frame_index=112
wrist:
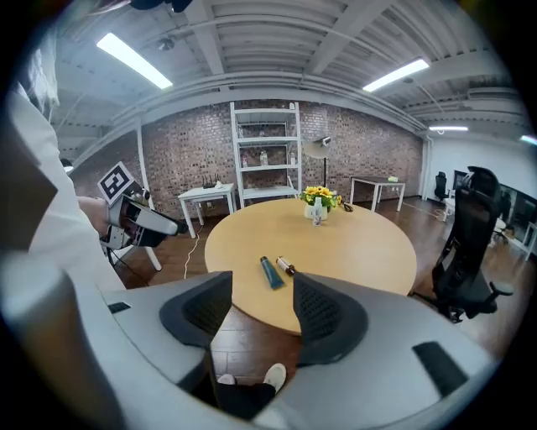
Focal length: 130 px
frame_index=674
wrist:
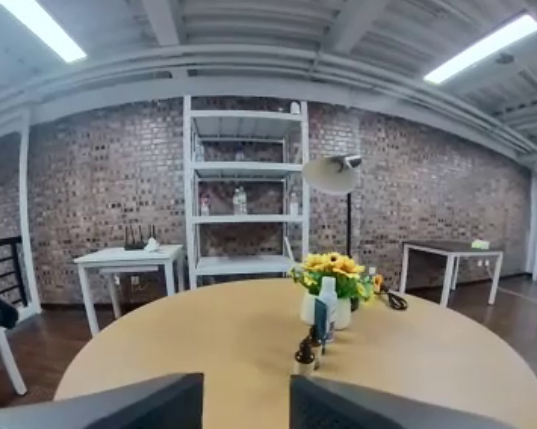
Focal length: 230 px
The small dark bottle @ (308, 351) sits 0.3 m from the camera.
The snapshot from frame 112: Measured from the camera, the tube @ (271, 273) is 0.3 m away.
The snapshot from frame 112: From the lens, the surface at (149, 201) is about 2.3 m away.
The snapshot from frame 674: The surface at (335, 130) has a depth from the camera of 2.8 m.
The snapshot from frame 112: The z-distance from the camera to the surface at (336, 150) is 2.5 m.
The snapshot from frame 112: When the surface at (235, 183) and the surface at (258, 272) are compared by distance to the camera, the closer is the surface at (258, 272).
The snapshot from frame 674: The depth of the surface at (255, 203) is 2.5 m.
